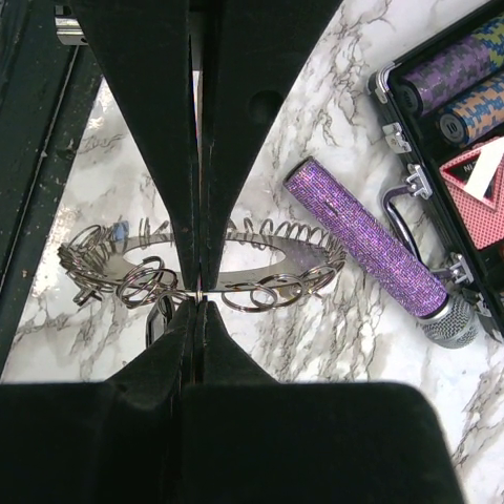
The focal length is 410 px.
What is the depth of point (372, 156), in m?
0.392
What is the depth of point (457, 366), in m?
0.442
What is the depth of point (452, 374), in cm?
44.3
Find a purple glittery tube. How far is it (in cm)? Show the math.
Position in the image: (380, 254)
Edge pixels: (294, 170), (437, 310)
Size in the image = √((437 − 294)² + (310 − 170)²) = 200 px
Physical size ≈ 18.6 cm
Distance = focal length × physical size / size in the image = 410 × 18.6 / 200 = 38.1 cm
